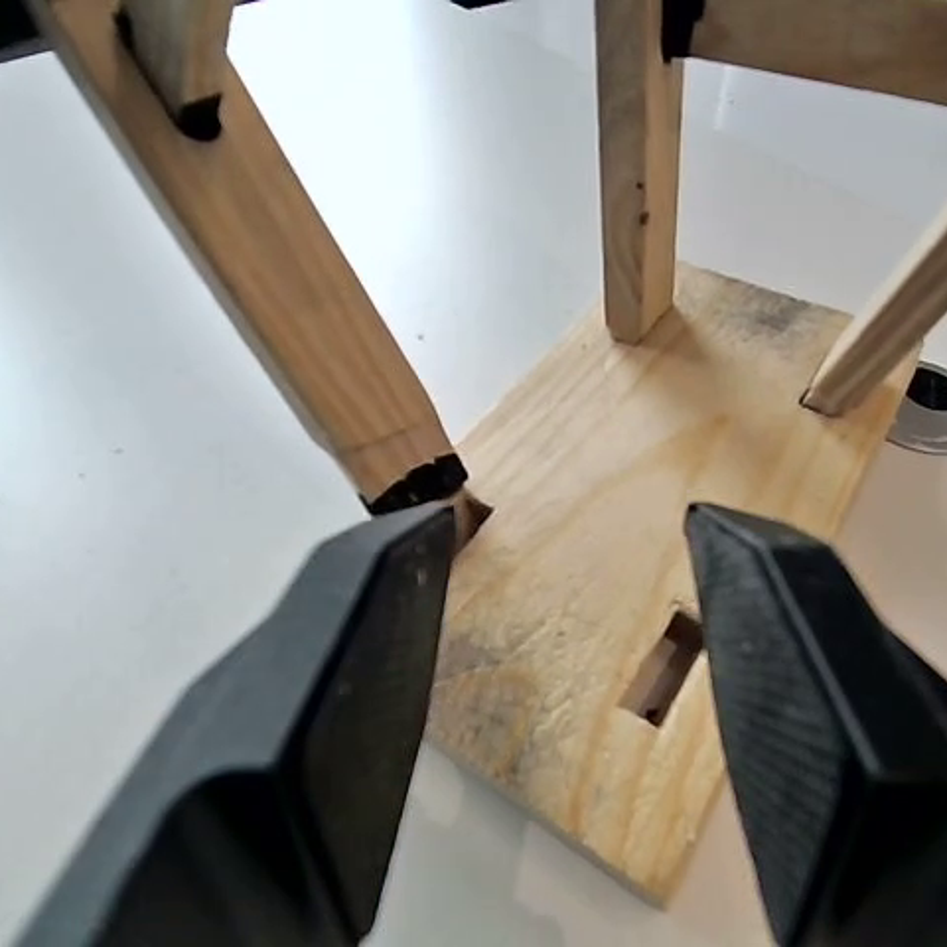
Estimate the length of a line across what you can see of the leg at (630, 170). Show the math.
Real span ≈ 2.8 cm
Opposite edges: (602, 172), (677, 169)
Apparent span = √((677 − 602)² + (172 − 169)²) = 75 px
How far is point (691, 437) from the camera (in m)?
0.22
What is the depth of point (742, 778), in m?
0.08
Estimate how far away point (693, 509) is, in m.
0.10
